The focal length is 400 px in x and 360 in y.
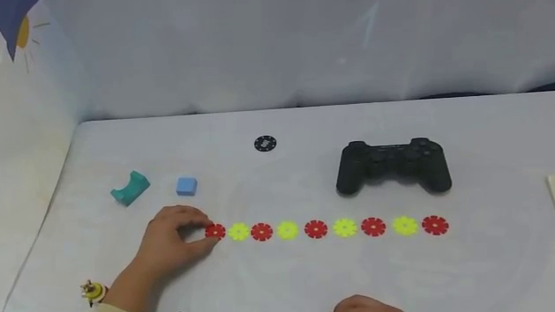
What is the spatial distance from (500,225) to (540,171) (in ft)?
0.392

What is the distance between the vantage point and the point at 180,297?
1.769ft

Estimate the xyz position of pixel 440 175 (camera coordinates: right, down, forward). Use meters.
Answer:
(0.226, 0.034, 0.625)

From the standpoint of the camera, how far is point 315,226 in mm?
608

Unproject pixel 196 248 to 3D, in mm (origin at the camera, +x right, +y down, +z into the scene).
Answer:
(-116, 149, 561)

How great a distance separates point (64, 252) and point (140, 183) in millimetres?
179

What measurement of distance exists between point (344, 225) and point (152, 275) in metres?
0.288

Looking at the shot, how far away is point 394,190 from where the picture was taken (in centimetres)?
64.3

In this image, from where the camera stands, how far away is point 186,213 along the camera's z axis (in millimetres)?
595

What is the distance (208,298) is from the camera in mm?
539

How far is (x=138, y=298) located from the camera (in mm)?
501

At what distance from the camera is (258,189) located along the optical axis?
66.3cm

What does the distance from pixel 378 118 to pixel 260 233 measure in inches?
12.60

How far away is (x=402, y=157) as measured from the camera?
0.627m

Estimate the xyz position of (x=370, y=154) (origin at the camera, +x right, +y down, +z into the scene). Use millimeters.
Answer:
(134, 0, 632)

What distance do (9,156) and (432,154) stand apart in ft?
2.053

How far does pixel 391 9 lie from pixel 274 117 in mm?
258

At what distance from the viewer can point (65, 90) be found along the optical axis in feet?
2.320
